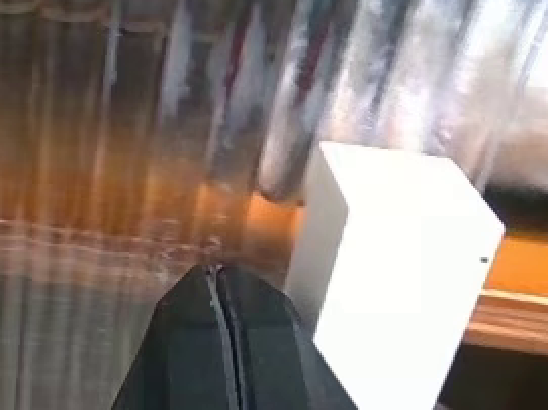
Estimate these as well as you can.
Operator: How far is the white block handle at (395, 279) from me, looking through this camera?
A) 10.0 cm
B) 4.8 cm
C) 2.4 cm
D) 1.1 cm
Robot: A) 10.0 cm
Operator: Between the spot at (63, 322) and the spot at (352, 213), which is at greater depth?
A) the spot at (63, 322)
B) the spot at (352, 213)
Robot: A) the spot at (63, 322)
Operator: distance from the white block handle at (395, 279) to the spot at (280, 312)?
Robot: 1.8 cm
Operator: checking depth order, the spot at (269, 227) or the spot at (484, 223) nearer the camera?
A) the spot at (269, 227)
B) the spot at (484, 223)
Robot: B) the spot at (484, 223)
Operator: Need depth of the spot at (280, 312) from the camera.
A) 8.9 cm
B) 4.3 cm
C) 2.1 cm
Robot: A) 8.9 cm
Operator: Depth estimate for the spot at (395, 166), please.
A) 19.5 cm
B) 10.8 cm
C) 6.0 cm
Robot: B) 10.8 cm
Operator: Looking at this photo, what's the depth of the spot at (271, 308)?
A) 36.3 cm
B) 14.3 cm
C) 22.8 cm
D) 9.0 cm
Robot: D) 9.0 cm
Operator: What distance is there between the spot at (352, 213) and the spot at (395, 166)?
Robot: 1.5 cm
